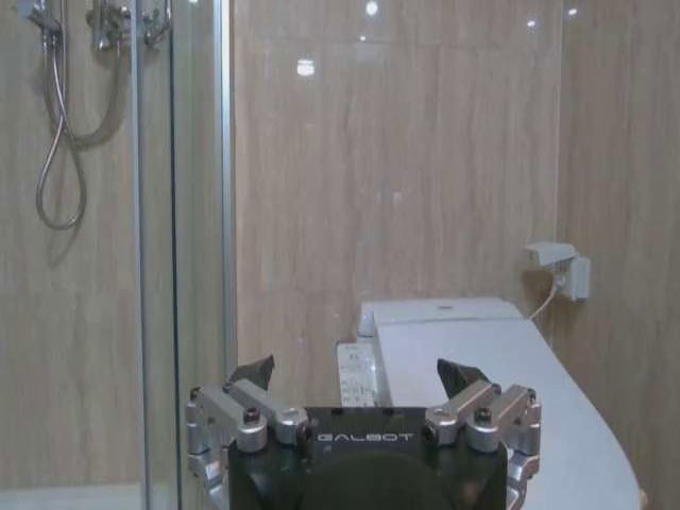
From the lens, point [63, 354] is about 0.963 m away.
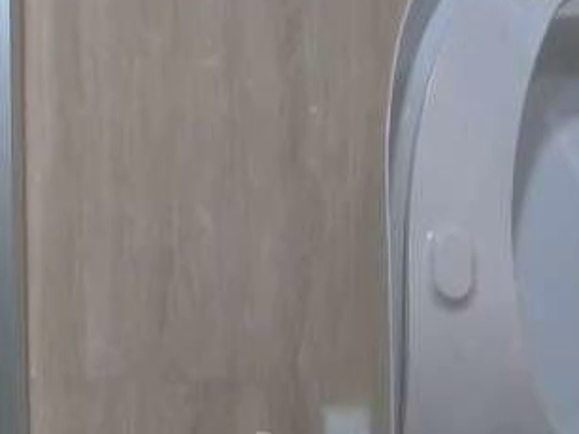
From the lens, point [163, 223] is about 0.773 m away.
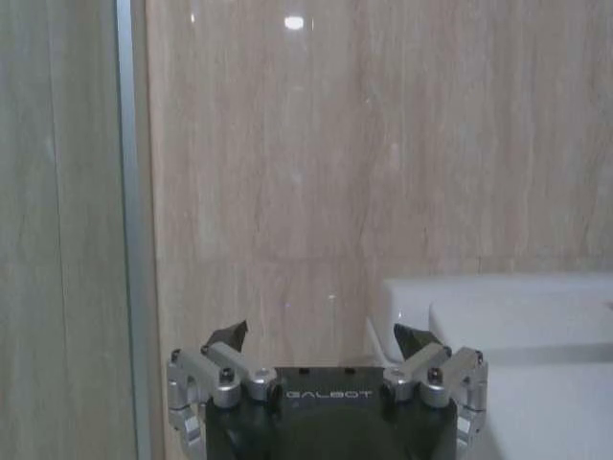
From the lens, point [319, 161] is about 0.588 m away.
